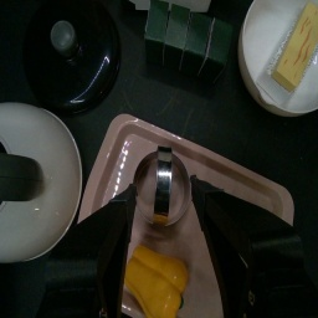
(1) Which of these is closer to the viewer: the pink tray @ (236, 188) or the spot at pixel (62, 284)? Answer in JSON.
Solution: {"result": "spot at pixel (62, 284)"}
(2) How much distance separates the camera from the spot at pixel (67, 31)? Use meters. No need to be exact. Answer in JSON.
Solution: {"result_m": 0.18}
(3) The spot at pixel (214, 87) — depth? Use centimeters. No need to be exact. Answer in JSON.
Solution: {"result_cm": 22}
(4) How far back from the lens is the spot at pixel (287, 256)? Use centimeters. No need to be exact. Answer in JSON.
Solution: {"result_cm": 7}
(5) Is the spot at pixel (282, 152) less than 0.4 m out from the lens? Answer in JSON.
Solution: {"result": true}
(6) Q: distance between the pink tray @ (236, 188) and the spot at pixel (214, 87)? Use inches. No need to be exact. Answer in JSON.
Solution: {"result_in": 3}
